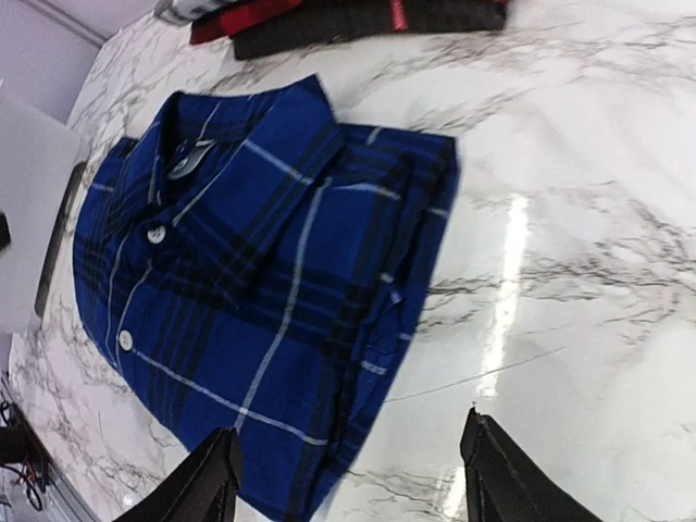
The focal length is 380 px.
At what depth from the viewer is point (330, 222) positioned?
177mm

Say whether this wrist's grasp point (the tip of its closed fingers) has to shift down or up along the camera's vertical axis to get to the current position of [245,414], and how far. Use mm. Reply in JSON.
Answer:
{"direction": "down", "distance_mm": 27}

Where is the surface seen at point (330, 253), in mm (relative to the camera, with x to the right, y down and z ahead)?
(-4, -2, 175)

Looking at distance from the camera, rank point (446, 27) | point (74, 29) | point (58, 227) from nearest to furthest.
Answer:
point (446, 27), point (58, 227), point (74, 29)

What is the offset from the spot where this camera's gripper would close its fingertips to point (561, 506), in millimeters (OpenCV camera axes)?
(40, -6, -43)

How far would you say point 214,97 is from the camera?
0.823 ft

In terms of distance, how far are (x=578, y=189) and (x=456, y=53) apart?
0.12 meters

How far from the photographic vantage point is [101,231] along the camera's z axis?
0.786ft

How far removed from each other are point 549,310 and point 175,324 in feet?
0.64

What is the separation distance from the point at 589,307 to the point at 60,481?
58.8cm

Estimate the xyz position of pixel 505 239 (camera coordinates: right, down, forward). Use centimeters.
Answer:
(8.3, -0.9, 17.5)

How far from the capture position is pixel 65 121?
1.905 feet

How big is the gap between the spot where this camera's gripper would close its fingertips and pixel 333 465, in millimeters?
98

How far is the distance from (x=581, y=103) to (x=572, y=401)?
0.514 ft

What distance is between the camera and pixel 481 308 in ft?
0.57

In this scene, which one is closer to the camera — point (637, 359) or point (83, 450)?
point (637, 359)

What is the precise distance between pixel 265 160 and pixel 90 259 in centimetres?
17.5

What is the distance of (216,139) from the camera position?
8.91 inches

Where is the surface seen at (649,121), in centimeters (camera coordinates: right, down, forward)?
(16.9, -7.5, 14.6)

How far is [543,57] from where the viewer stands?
18.1 cm

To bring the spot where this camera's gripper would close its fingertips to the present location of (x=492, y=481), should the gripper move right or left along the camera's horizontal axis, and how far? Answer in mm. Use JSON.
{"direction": "right", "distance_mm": 35}

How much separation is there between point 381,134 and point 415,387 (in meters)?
0.13

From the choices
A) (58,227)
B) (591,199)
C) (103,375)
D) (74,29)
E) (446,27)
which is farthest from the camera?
(74,29)

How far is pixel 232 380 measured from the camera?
180mm

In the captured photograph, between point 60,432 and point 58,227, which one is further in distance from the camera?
point 58,227

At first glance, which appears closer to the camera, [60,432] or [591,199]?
[591,199]

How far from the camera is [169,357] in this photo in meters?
0.19
